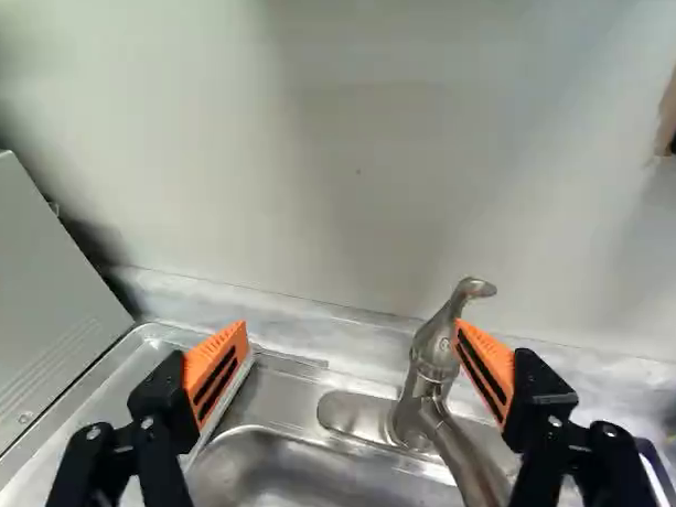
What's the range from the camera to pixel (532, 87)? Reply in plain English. Somewhere near 19.2 cm.
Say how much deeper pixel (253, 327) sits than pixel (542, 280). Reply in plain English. It's 16.1 cm deeper.
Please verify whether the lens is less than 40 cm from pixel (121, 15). Yes
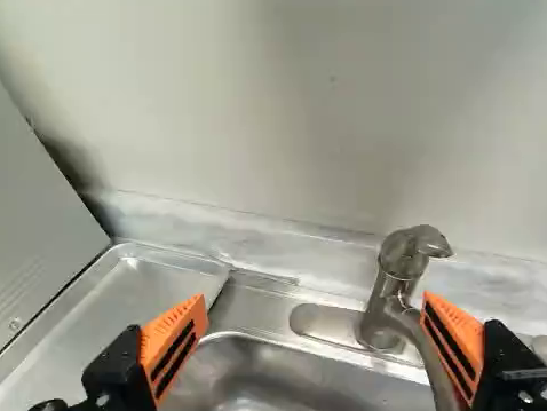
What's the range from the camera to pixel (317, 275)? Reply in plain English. Somewhere near 44.1 cm.
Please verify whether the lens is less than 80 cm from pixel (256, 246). Yes
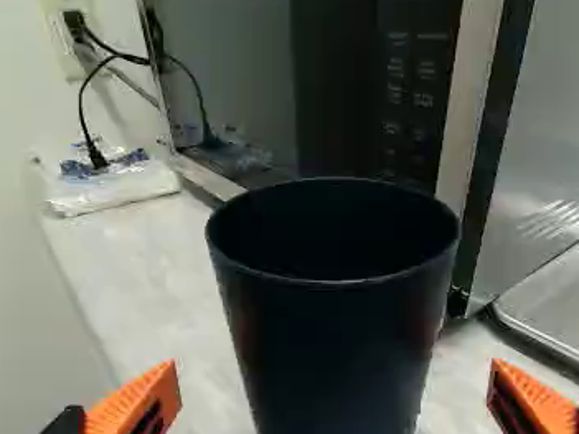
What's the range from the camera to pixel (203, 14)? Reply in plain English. Somewhere near 43.3 cm.
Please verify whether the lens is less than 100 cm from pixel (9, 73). Yes
